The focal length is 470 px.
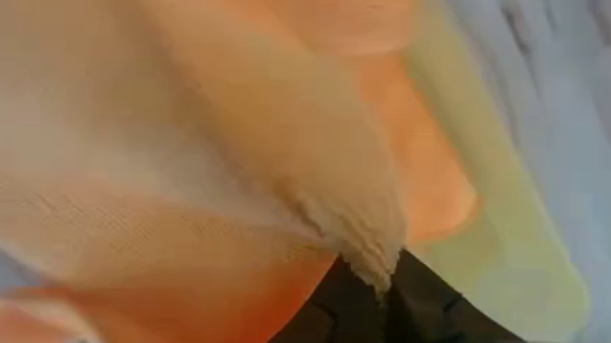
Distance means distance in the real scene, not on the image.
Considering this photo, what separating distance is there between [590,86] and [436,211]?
11.9cm

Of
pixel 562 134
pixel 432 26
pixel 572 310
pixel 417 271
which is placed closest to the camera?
pixel 417 271

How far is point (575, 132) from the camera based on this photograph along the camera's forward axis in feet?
0.89

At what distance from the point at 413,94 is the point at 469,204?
7.0cm

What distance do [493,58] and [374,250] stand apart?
19.6cm

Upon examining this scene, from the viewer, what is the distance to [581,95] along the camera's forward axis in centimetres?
26.5

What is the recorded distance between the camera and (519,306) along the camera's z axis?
297 mm

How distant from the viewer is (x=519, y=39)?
9.91 inches

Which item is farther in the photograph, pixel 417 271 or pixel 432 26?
pixel 432 26

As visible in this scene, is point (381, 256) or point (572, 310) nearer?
point (381, 256)

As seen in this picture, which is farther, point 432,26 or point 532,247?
point 532,247

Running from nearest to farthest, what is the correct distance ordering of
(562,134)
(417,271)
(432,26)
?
(417,271), (432,26), (562,134)

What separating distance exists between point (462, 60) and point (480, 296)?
147 mm

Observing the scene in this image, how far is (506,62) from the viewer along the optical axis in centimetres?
25.5

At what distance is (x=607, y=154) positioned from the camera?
0.28 metres

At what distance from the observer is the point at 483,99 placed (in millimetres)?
258

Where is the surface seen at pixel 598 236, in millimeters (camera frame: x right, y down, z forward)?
(189, 42, 293)

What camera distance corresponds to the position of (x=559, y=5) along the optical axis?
24.9cm

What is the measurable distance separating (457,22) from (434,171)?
0.08m

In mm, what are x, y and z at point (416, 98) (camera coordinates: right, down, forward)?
(57, -38, 239)

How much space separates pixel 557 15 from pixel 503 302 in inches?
6.91

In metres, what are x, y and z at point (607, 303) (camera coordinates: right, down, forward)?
(0.206, 0.090, 0.308)

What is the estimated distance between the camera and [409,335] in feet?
0.22
